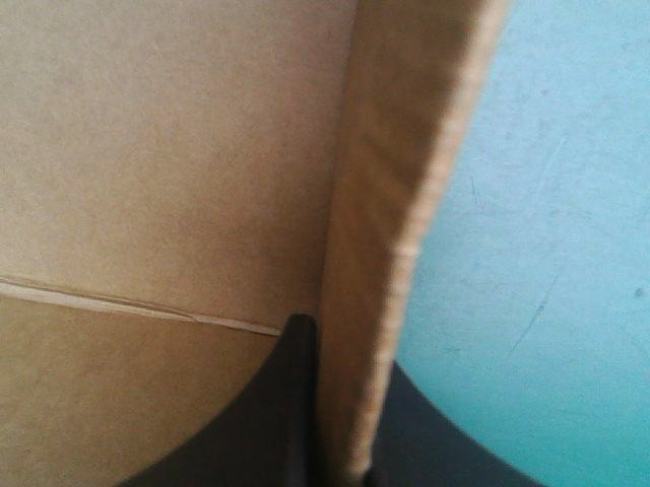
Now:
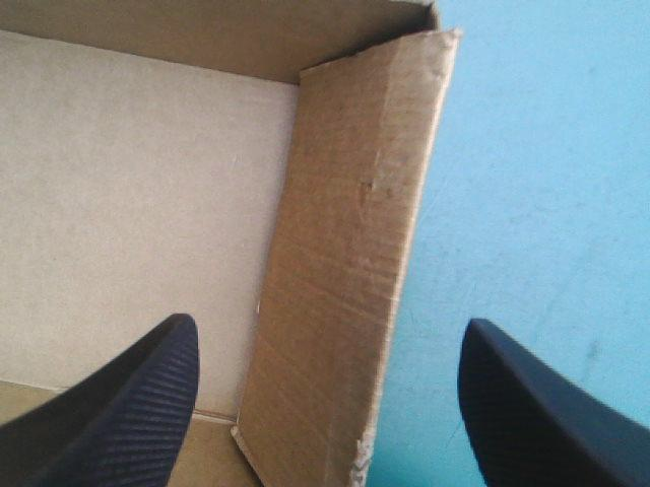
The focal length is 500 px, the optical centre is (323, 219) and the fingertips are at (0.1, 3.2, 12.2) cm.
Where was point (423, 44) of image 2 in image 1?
out of view
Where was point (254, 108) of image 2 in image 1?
out of view
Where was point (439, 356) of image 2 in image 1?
[507, 239]
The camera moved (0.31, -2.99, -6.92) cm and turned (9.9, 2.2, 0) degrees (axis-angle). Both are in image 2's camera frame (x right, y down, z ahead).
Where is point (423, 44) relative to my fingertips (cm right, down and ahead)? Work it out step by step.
Match in image 1: out of view, so can't triangulate
Depth by eye ≈ 15.3 cm
Right of the camera = (x − centre x) × depth ÷ focal length = (423 − 323) × 15.3 ÷ 500 = 3.1 cm
Down from the camera = (y − centre y) × depth ÷ focal length = (44 − 219) × 15.3 ÷ 500 = -5.4 cm
From the fingertips = (right, down, depth) − fingertips = (3.1, -5.4, 15.3) − (0.1, 3.2, 12.2) = (3.0, -8.6, 3.1) cm
Is that point where the fingertips would close? no
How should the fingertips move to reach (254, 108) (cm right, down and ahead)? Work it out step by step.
Match in image 1: out of view, so can't triangulate
Depth by eye ≈ 25.0 cm
Right of the camera = (x − centre x) × depth ÷ focal length = (254 − 323) × 25.0 ÷ 500 = -3.5 cm
Down from the camera = (y − centre y) × depth ÷ focal length = (108 − 219) × 25.0 ÷ 500 = -5.5 cm
From the fingertips = (right, down, depth) − fingertips = (-3.5, -5.5, 25.0) − (0.1, 3.2, 12.2) = (-3.6, -8.7, 12.8) cm
Is that point where the fingertips would close? no
